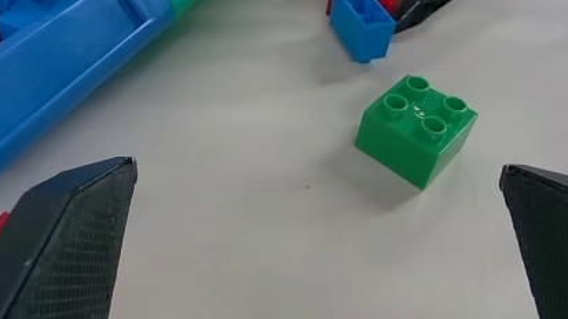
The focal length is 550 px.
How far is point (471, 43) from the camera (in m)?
0.263
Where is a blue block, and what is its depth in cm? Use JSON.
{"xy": [362, 25], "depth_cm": 23.4}
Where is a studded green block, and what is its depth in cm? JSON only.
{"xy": [414, 128], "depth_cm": 19.6}
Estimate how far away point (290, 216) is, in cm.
18.8
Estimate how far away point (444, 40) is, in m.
0.263
